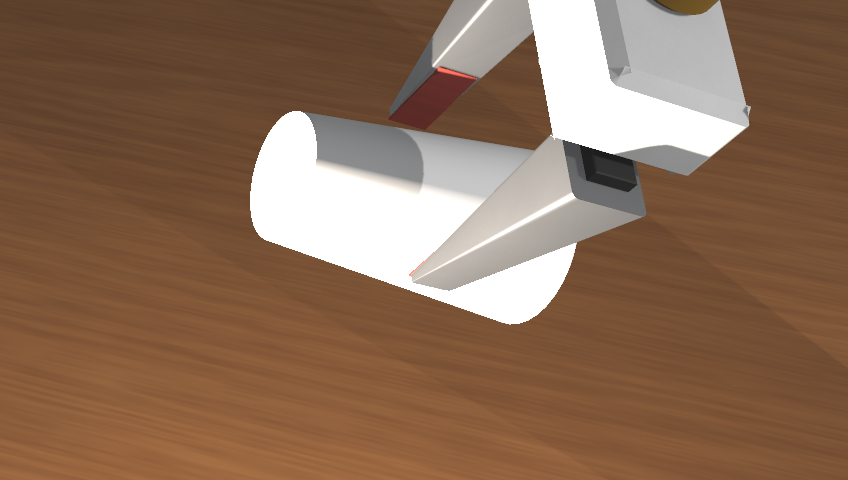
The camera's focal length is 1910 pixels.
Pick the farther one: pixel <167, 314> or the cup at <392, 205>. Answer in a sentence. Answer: Out of pixel <167, 314> and the cup at <392, 205>, the one further from the camera is pixel <167, 314>.
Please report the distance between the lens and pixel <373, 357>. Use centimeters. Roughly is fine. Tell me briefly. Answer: The camera depth at pixel <373, 357> is 122 centimetres.
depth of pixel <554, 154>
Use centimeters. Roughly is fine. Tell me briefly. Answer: Pixel <554, 154> is at a depth of 65 centimetres.
